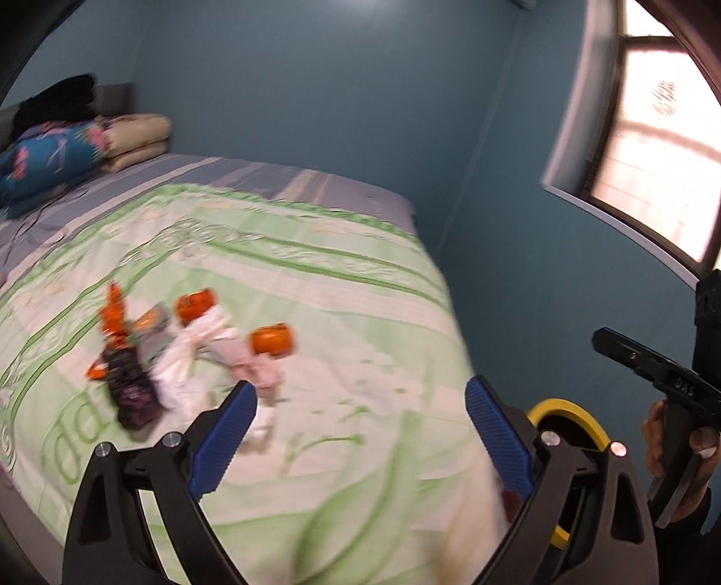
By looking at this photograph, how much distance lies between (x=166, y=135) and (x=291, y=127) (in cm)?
92.0

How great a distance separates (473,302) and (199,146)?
1.945 metres

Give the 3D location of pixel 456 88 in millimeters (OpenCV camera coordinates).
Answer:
(565, -1280, 1183)

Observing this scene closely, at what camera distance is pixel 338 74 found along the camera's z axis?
1.187m

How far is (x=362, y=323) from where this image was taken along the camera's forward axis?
0.445 metres

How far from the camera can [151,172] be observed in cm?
100.6

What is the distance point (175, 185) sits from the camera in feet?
2.440

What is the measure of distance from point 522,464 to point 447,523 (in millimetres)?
238

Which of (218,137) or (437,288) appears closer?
(437,288)

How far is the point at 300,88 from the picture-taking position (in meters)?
1.242

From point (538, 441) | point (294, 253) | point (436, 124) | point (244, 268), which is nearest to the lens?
point (538, 441)

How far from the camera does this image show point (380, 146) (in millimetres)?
1450

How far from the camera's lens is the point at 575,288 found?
581 millimetres

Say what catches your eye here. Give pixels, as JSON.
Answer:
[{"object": "window", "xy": [654, 149]}]

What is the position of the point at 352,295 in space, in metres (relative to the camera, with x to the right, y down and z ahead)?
(-0.015, -0.019, 0.501)

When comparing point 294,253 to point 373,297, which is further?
point 294,253

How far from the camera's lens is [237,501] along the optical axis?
0.611ft

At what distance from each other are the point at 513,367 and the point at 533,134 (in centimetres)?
95.9
